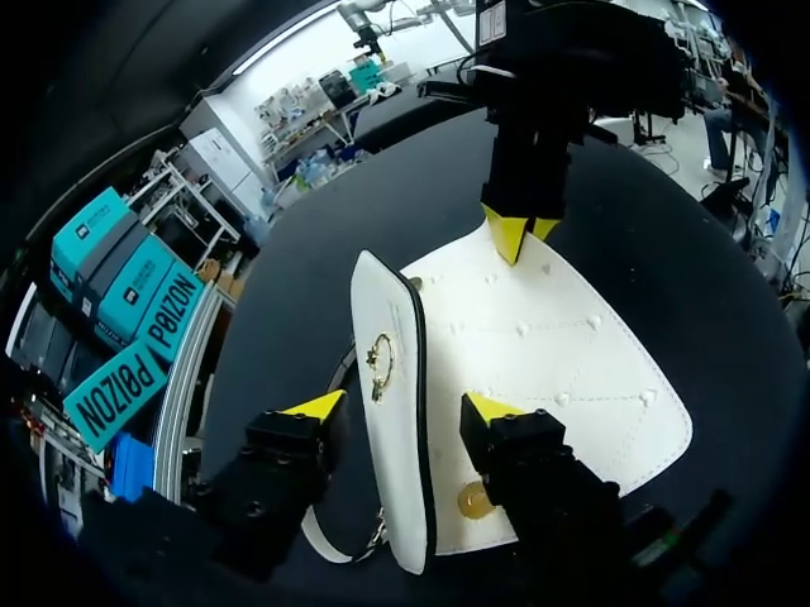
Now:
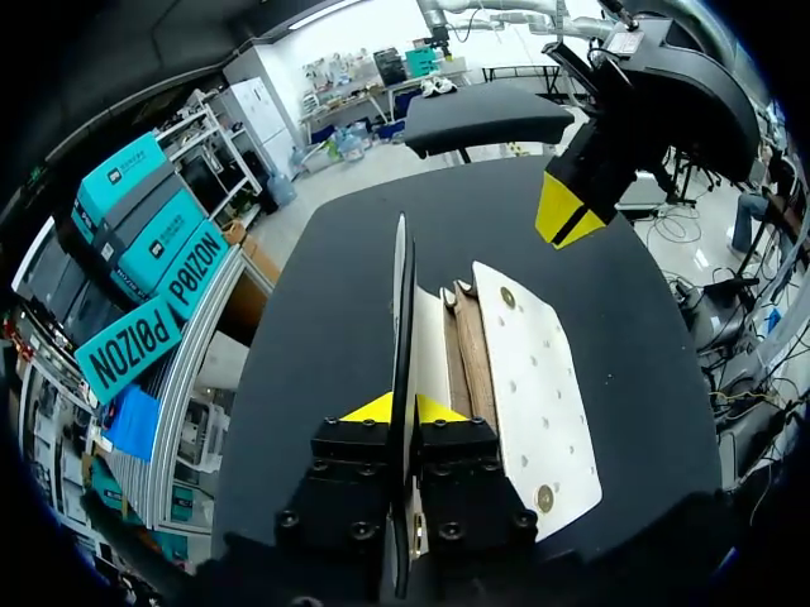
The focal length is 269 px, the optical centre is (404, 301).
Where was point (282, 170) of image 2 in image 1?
[256, 212]
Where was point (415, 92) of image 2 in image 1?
[364, 105]
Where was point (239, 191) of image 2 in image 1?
[218, 242]
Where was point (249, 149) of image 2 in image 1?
[220, 199]
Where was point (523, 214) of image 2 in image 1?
[474, 153]
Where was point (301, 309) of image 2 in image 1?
[259, 312]
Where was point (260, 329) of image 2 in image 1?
[225, 345]
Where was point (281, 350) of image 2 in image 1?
[242, 359]
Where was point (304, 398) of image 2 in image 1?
[261, 403]
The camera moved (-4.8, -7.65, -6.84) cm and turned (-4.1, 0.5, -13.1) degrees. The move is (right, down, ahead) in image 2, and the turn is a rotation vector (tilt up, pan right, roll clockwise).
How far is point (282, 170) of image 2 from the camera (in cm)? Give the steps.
Same point in image 1: (256, 212)
Lens distortion: too large to triangulate
Estimated depth ≈ 346.8 cm
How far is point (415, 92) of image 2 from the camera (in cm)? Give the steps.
Same point in image 1: (364, 105)
Lens distortion: too large to triangulate
Estimated depth ≈ 338.7 cm
